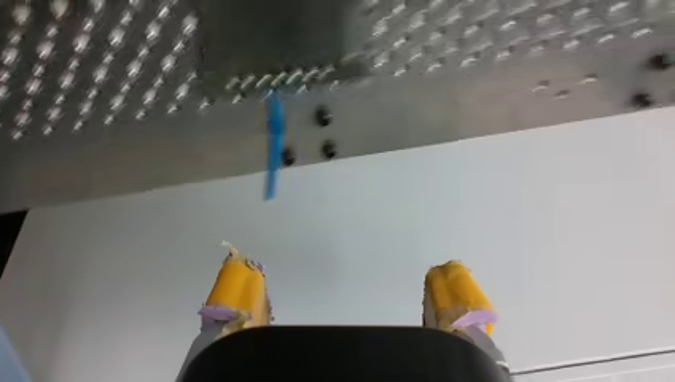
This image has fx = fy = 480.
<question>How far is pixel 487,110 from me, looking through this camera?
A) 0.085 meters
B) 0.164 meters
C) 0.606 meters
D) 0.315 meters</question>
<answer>D</answer>
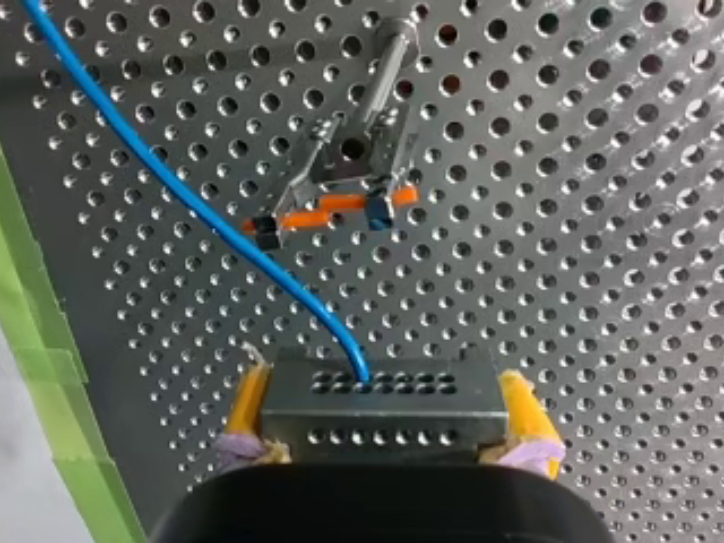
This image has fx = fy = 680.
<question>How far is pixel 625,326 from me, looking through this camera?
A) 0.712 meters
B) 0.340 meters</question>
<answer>B</answer>
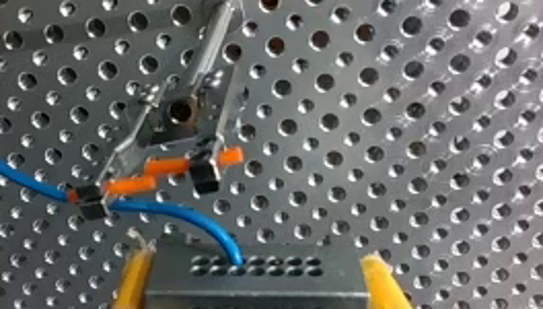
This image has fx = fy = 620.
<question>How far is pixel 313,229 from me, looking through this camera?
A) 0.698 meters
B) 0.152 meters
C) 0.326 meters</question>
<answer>C</answer>
